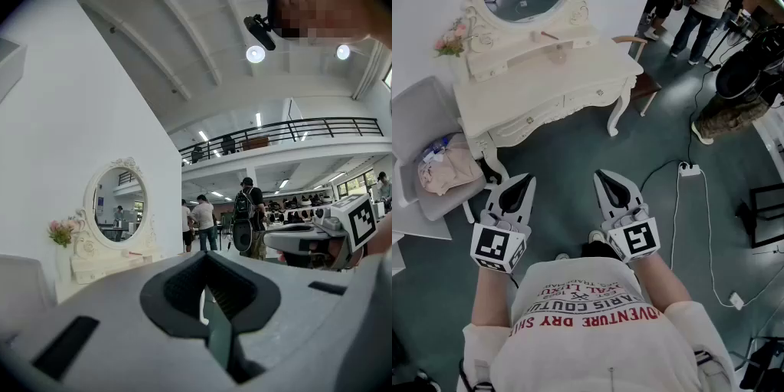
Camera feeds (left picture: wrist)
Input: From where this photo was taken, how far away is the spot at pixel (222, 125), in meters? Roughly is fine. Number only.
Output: 4.67
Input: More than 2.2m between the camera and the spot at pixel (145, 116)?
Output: No.
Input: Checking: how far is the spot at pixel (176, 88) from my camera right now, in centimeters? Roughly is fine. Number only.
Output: 338
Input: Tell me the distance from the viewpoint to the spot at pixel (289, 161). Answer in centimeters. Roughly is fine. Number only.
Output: 241
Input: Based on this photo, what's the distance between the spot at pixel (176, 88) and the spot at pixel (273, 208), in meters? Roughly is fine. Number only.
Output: 5.19
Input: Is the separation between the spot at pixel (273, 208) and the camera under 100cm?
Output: No.
